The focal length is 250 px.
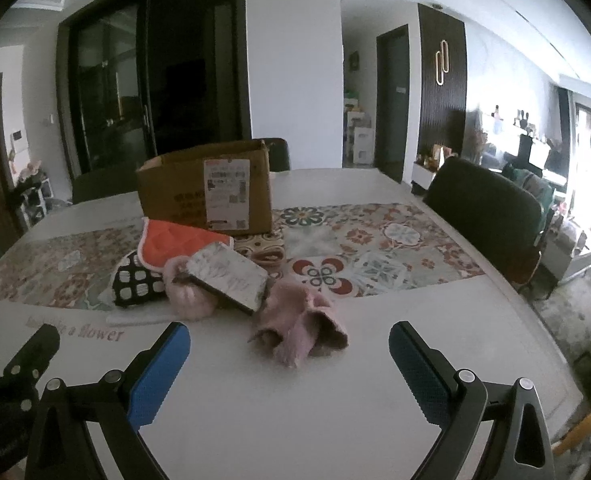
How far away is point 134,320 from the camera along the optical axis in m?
0.272

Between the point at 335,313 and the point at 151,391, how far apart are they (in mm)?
254

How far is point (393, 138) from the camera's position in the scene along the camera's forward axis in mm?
3089

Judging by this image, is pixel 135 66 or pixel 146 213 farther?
pixel 135 66

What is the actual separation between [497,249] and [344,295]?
36.4cm

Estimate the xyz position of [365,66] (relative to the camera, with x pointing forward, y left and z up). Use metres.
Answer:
(3.039, -1.085, 2.696)

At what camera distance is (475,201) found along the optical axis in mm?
474

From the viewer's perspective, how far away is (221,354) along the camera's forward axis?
9.54 inches

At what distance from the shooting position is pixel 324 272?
36.3 centimetres

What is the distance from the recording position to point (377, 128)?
133.58 inches

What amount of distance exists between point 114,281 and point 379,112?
12.803ft

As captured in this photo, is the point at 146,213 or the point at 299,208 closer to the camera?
the point at 146,213

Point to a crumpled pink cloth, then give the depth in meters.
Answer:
(299, 329), 0.228 meters

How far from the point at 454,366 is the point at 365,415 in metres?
0.120

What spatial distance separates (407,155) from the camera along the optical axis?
8.644 ft

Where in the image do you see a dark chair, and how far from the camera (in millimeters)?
(486, 212), 436 millimeters

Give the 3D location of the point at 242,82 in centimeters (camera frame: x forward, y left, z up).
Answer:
(129.5, 32.4, 98.7)

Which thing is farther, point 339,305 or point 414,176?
point 414,176

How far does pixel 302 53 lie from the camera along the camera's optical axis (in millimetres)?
1232
